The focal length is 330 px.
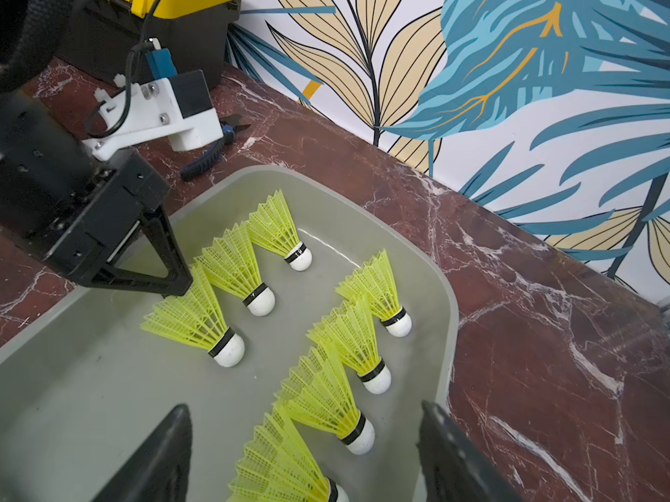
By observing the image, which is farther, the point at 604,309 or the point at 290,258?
the point at 604,309

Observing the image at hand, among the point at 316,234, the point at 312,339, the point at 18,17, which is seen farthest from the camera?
the point at 316,234

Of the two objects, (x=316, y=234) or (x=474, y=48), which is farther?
(x=474, y=48)

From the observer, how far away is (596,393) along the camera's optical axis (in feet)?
1.365

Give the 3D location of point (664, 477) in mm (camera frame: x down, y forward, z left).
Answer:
(209, 380, -325)

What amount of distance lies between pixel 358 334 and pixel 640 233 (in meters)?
0.519

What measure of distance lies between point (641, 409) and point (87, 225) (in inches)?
22.33

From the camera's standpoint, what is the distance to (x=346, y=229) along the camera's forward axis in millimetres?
381

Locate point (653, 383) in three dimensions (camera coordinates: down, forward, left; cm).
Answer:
(14.9, 46.0, -38.7)

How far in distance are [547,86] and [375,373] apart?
1.458 ft

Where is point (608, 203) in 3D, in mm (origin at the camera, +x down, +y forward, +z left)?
(-69, 543, -408)

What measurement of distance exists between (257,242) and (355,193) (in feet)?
0.648

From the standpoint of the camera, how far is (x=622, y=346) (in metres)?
0.481

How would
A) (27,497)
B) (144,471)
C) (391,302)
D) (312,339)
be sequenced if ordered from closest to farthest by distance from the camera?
(144,471) → (27,497) → (312,339) → (391,302)

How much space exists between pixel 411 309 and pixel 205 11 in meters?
0.417

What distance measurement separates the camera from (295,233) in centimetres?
35.4

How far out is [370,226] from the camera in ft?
1.208

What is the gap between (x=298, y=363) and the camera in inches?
12.04

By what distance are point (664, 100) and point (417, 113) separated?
0.988 ft

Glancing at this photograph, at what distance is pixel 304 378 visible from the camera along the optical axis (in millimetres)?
293

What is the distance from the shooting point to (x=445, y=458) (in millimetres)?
84

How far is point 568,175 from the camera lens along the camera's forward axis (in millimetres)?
540

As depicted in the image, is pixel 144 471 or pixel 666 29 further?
pixel 666 29
